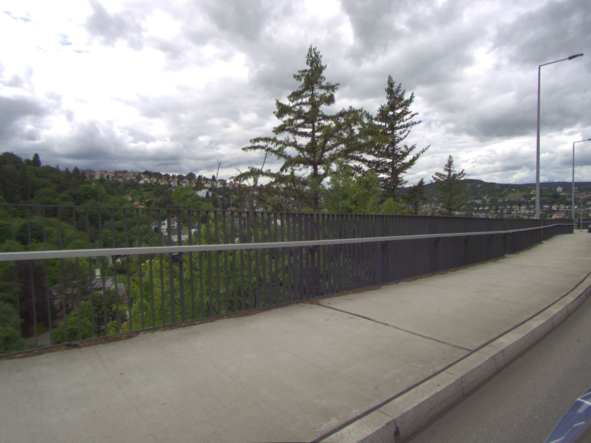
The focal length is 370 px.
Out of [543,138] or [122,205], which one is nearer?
[122,205]

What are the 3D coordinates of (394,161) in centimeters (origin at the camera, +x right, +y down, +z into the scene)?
(609, -358, 2258)

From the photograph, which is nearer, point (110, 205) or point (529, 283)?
point (110, 205)

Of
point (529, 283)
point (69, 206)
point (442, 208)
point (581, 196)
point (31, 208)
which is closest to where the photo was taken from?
point (31, 208)

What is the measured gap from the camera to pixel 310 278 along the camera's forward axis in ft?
33.4

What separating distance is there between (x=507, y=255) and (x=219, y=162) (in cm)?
1029

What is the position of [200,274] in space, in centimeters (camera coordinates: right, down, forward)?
(-185, 100, 717)

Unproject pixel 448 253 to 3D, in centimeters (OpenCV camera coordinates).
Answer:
(370, 73, 890)

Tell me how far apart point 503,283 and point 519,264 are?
3.59m

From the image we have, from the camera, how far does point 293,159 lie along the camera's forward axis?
17458mm

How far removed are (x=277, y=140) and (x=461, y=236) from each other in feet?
32.9

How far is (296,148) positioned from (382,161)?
7.16 m

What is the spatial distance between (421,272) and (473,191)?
21.9 m

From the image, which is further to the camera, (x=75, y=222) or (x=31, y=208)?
(x=75, y=222)

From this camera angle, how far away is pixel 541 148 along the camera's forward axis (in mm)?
21864

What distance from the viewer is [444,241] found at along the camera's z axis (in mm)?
8724

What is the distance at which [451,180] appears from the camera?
2555cm

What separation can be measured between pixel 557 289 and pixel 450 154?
822 inches

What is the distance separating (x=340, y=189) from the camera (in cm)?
1058

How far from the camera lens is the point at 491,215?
11.4 metres

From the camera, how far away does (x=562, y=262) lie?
36.3 feet

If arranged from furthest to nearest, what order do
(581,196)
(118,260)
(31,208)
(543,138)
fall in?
(581,196)
(543,138)
(118,260)
(31,208)

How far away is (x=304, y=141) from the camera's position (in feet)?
53.8
